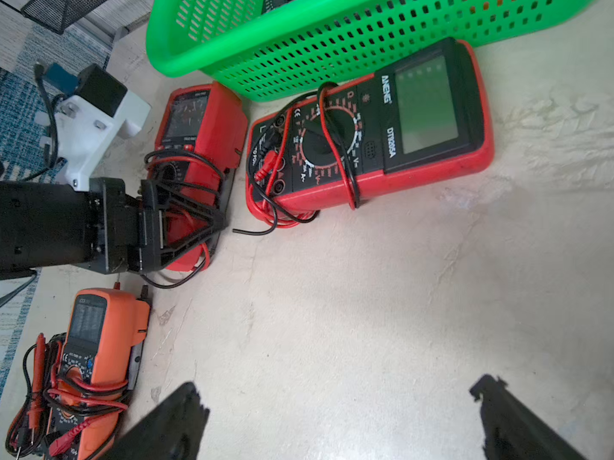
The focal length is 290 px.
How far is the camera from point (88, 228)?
240 millimetres

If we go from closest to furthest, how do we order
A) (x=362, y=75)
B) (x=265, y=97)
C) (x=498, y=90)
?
(x=498, y=90), (x=362, y=75), (x=265, y=97)

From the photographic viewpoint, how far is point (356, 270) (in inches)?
8.60

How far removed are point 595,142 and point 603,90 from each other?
3.3 centimetres

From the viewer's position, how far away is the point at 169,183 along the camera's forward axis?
0.917ft

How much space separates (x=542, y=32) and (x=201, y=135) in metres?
0.283

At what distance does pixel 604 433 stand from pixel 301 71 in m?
0.293

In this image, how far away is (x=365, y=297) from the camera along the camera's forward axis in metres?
0.209

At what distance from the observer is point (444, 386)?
16.7cm

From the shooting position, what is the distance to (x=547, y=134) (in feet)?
0.552

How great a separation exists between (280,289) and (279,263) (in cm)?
2.2

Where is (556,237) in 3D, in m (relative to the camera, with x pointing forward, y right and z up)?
(0.153, 0.146, -0.004)

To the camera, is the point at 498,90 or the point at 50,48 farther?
the point at 50,48

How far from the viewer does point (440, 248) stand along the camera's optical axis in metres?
0.188

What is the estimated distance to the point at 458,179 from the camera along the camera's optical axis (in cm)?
19.2

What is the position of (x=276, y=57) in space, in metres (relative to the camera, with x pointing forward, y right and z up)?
(0.234, -0.022, 0.126)

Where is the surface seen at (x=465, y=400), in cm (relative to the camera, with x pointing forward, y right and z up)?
(15.9, 9.4, -9.4)

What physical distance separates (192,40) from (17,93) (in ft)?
1.598

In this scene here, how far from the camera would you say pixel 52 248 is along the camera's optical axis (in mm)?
222

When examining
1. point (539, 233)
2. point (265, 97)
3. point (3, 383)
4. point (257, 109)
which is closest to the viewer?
point (539, 233)

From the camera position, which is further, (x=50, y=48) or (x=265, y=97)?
(x=50, y=48)

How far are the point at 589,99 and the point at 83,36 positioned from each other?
839 mm

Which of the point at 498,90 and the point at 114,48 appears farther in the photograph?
the point at 114,48
